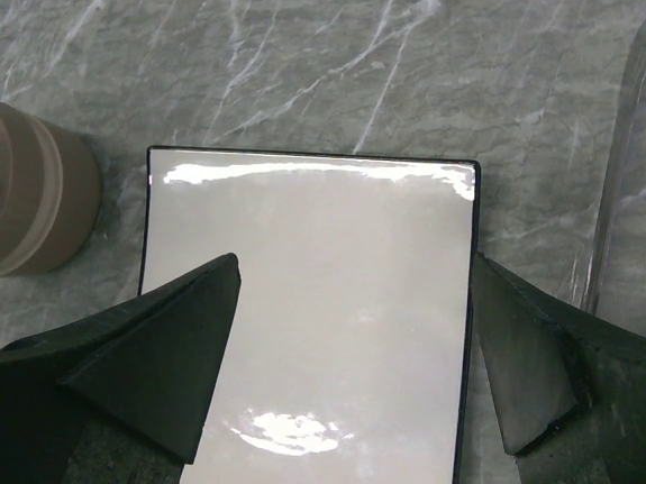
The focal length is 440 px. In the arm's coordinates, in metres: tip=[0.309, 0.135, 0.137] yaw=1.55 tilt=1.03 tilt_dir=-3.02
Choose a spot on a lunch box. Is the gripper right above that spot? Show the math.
Lunch box: at (39, 203)
Where the gripper would land: (403, 270)
Error right in the picture ≈ -0.221 m
Error up in the picture ≈ 0.039 m
Picture right, in the arm's axes = (cos(yaw), sin(yaw)) = (cos(1.55), sin(1.55)) = (0.021, 1.000)
Picture up, in the arm's axes = (-sin(yaw), cos(yaw)) = (-1.000, 0.021)
Move = error right × picture right + error up × picture up = -0.221 × (0.021, 1.000) + 0.039 × (-1.000, 0.021) = (-0.044, -0.220) m
Goal = tip + move = (0.309, 0.135) + (-0.044, -0.220) = (0.265, -0.085) m
Distance to move = √((-0.044)² + (-0.220)²) = 0.224 m
Lined up (within 0.02 m)? 0.224 ≥ 0.02, so no
